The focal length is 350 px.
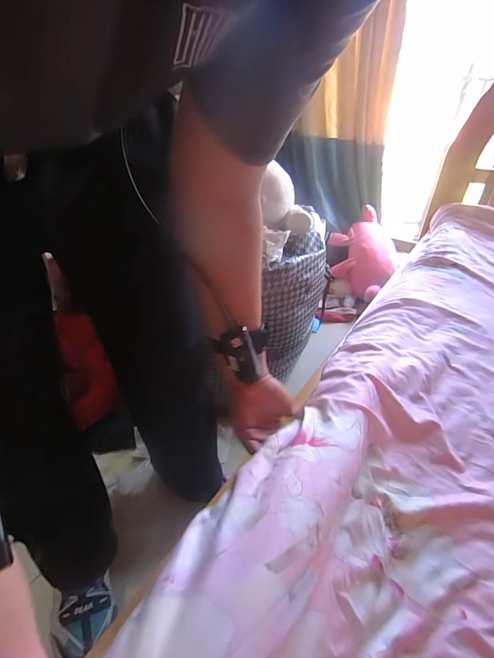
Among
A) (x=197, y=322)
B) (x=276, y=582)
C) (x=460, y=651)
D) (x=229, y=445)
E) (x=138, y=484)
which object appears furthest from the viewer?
(x=229, y=445)

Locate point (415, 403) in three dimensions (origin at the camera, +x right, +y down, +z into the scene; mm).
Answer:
(314, 140, 652)

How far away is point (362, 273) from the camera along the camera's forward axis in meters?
1.588

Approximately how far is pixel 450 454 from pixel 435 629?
261 mm

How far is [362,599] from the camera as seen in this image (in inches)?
15.82

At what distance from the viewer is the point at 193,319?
0.642 metres

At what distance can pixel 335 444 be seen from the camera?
45.2 centimetres

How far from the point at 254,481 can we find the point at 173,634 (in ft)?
0.507

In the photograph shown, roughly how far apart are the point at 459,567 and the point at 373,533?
0.123 metres

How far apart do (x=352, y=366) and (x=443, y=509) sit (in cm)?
26.8

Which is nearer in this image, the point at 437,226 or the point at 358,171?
the point at 437,226

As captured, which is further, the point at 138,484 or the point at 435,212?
the point at 435,212

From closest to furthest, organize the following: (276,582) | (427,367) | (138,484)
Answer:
1. (276,582)
2. (427,367)
3. (138,484)

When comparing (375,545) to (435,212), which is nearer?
(375,545)

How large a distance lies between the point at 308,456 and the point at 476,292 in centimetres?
87.8

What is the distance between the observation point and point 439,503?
521 millimetres

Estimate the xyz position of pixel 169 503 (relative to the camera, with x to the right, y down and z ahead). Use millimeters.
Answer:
(-207, 467, 936)

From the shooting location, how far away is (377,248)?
1.577m

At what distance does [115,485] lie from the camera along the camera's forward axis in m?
0.920

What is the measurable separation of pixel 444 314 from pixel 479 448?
0.403 meters

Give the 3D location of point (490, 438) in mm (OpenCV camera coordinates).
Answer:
(437, 196, 629)

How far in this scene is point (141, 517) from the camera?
89.5 centimetres

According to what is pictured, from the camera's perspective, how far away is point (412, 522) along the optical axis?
0.501m
